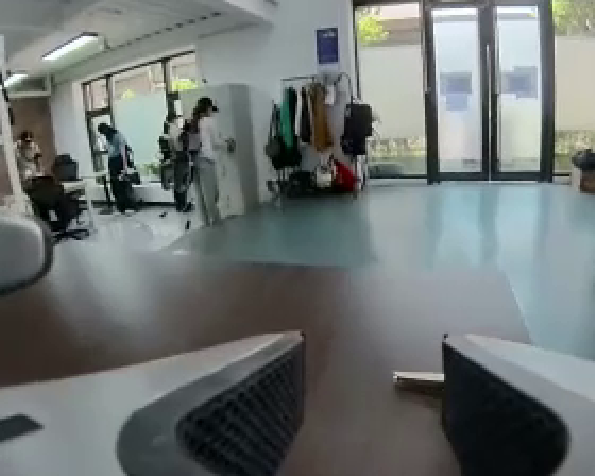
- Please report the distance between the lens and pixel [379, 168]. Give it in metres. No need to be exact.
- 4.42 metres
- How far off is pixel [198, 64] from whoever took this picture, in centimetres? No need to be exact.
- 452 centimetres
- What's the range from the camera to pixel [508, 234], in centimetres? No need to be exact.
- 236 centimetres
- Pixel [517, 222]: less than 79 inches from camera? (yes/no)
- no
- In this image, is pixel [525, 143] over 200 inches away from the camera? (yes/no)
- no
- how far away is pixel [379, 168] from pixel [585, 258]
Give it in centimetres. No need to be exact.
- 306 centimetres
